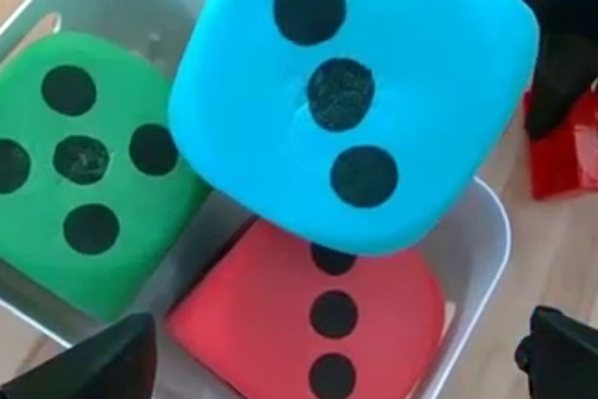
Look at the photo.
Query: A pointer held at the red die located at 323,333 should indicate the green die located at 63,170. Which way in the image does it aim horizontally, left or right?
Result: Left
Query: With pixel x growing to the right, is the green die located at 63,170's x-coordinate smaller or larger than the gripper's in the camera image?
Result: Smaller
